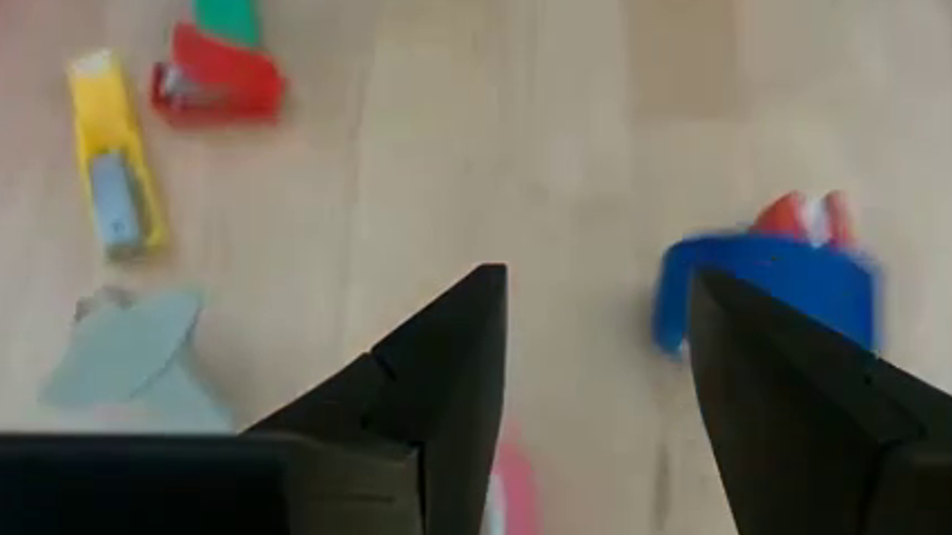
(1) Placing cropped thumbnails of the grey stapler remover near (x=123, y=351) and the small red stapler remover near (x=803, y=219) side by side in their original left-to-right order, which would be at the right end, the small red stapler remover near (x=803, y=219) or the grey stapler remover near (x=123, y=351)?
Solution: the small red stapler remover
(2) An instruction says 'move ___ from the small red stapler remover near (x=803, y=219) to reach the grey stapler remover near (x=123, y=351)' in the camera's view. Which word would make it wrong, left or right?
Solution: right
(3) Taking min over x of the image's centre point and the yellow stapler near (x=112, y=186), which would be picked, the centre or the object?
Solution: the object
